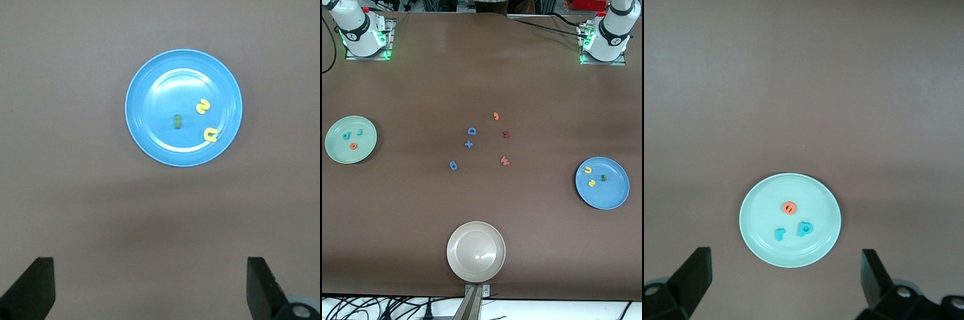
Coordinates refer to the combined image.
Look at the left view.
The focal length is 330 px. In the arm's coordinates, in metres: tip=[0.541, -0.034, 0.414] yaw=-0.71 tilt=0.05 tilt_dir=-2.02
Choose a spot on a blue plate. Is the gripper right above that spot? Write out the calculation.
Blue plate: pixel (153, 85)
Where the gripper would land: (163, 143)
Offset right in the picture ≈ -0.015 m
Offset up in the picture ≈ 0.102 m
Picture right, in the arm's axes = (cos(yaw), sin(yaw)) = (cos(-0.71), sin(-0.71)) = (0.758, -0.652)
Picture up, in the arm's axes = (-sin(yaw), cos(yaw)) = (0.652, 0.758)
Move = offset right × picture right + offset up × picture up = -0.015 × (0.758, -0.652) + 0.102 × (0.652, 0.758) = (0.055, 0.087) m
New position = tip + move = (0.541, -0.034) + (0.055, 0.087) = (0.596, 0.053) m
Length of the move = √(0.055² + 0.087²) = 0.103 m
Lined up (within 0.02 m)? 0.103 ≥ 0.02, so no
